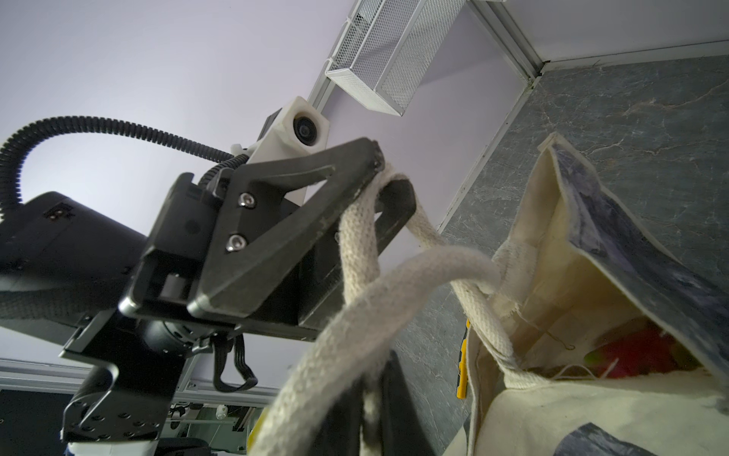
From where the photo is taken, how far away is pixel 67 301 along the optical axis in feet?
0.417

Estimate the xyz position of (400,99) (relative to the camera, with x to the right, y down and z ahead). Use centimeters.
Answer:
(4.7, -16.4, 37.5)

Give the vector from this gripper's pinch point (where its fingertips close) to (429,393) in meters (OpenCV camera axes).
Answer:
(0.119, 0.264, 0.400)

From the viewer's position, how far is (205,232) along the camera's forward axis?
12.1 centimetres

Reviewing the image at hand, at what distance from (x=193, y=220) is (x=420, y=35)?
1.193 feet

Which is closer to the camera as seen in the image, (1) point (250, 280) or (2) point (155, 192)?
(1) point (250, 280)

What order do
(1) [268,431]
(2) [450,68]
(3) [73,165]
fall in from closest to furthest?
(1) [268,431] < (3) [73,165] < (2) [450,68]

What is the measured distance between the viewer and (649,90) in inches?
14.99

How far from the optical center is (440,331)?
0.525 m

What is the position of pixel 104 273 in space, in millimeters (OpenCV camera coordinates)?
(-142, 27, 137)

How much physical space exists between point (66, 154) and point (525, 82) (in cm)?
89.7

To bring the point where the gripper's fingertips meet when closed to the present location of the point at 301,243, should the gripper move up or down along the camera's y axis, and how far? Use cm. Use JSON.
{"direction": "up", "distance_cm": 4.2}

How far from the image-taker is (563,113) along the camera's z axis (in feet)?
1.570

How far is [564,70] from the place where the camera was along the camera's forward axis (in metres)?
0.509

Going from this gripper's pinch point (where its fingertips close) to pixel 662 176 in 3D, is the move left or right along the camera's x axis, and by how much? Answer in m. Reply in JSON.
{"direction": "right", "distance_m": 0.386}

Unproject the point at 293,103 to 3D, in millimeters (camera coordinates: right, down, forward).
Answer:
(-51, -74, 175)

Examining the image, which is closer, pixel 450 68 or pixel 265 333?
pixel 265 333

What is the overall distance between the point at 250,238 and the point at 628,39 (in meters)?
0.633

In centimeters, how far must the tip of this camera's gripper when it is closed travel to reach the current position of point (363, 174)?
6.6

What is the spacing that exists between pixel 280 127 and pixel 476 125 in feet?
1.859

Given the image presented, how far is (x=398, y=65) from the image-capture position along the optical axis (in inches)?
13.99

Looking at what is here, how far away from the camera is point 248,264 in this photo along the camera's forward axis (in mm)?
93

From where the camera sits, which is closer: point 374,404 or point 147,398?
point 374,404

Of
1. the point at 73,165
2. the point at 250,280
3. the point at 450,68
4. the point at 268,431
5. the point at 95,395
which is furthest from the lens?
the point at 450,68

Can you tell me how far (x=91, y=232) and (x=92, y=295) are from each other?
0.103 ft

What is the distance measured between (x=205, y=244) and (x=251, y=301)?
41 millimetres

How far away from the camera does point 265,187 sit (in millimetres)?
124
